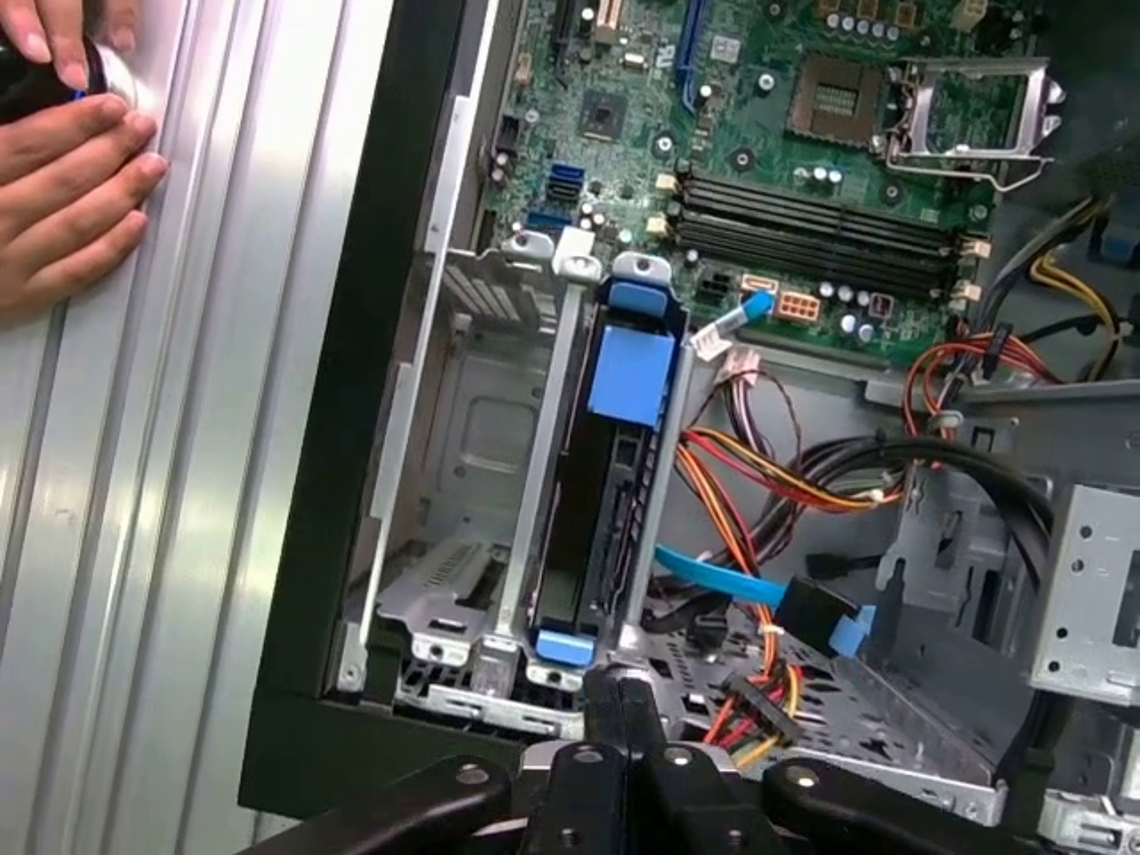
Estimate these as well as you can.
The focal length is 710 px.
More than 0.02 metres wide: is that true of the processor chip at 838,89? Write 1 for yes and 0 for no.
1

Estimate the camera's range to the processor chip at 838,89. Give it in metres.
0.340

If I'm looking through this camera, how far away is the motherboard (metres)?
0.342

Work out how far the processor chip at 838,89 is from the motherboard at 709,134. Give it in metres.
0.066

